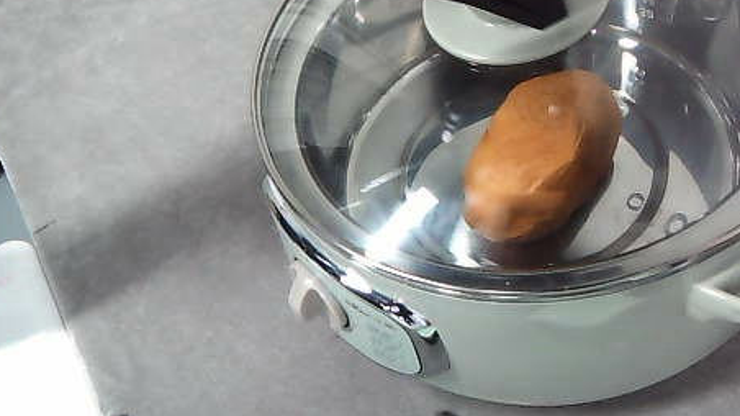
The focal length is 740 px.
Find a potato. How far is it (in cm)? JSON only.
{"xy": [539, 164], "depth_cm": 32.7}
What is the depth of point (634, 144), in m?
0.387
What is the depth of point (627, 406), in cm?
36.5
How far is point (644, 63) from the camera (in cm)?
37.9
